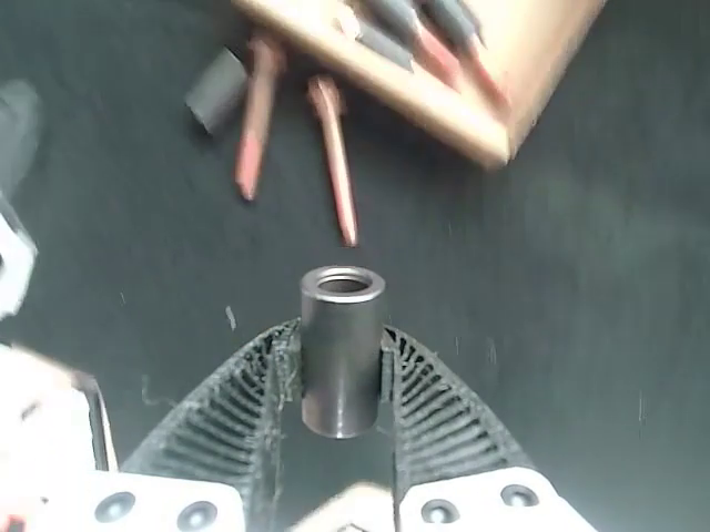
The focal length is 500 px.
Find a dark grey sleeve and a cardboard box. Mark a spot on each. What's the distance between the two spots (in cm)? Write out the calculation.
Dark grey sleeve: pixel (341, 367), depth ≈ 11.7 cm
Cardboard box: pixel (466, 111), depth ≈ 24.0 cm
Offset in the image plane ≈ 11.1 cm
Depth offset = 24.0 - 11.7 = 12.3 cm
Distance = √(offset in the image plane² + depth offset²) = √(11.1² + 12.3²) = 16.6 cm
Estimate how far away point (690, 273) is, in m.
0.28
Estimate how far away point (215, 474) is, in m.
0.08
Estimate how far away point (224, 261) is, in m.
0.29
